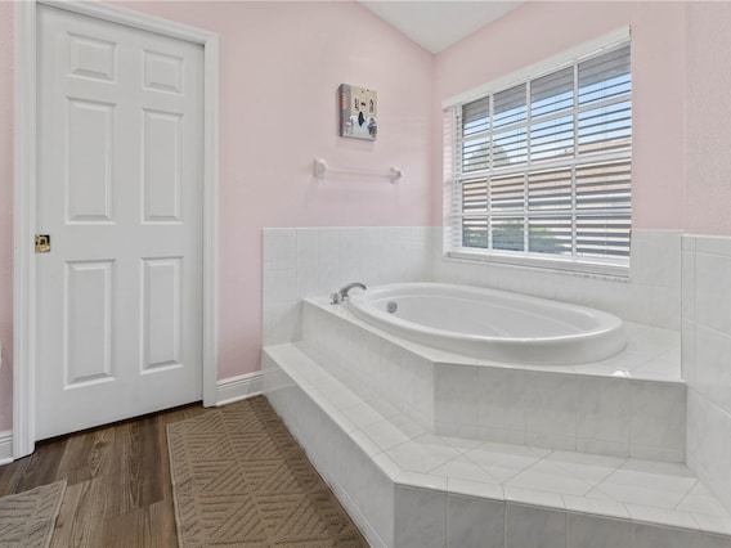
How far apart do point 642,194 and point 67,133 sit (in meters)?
2.78

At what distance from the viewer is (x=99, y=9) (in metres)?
1.89

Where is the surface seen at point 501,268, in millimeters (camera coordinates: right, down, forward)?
(925, -39, 2619)

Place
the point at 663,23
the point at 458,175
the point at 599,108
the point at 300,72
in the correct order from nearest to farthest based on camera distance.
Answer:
the point at 663,23 → the point at 599,108 → the point at 300,72 → the point at 458,175

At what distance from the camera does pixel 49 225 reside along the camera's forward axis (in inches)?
73.0

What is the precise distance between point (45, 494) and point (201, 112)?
6.17ft

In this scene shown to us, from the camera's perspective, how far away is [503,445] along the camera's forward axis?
132cm

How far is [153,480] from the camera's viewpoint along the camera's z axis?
1.60m

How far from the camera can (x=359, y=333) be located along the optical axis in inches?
73.6

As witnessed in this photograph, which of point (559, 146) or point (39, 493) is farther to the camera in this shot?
point (559, 146)

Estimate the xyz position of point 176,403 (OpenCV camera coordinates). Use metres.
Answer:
(-1.04, 0.72, 2.21)

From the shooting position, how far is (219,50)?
221 cm

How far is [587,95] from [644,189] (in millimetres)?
649

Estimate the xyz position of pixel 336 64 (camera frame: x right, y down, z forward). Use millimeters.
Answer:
(-190, -1403, 2632)

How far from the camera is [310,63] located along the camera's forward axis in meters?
2.53

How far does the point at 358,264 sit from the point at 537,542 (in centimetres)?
196

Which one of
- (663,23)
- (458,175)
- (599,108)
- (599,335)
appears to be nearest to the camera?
(599,335)

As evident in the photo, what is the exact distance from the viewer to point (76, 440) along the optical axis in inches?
75.0

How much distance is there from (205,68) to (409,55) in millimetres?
1556

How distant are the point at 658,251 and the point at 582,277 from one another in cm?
39

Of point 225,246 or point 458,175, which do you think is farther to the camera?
point 458,175

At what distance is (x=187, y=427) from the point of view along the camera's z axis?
6.58 feet

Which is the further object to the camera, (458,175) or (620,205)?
(458,175)
